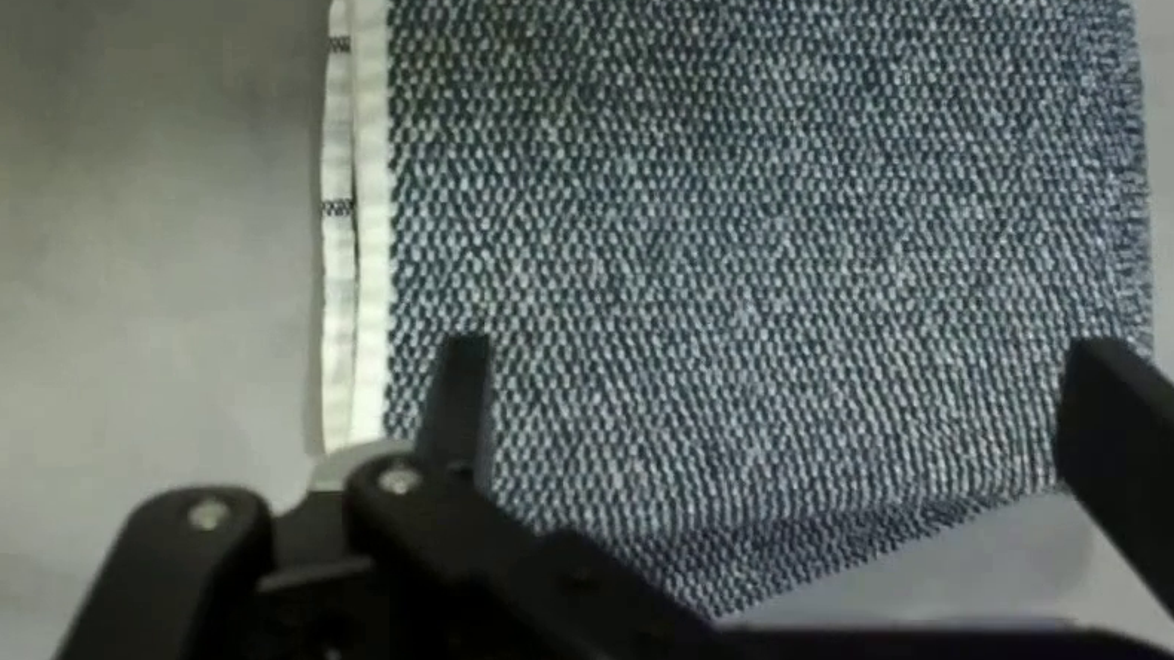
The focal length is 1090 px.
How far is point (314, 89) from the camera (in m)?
0.264
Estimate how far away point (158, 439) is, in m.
0.259
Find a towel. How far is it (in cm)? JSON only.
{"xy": [734, 156], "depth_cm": 26.6}
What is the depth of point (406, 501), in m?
0.112
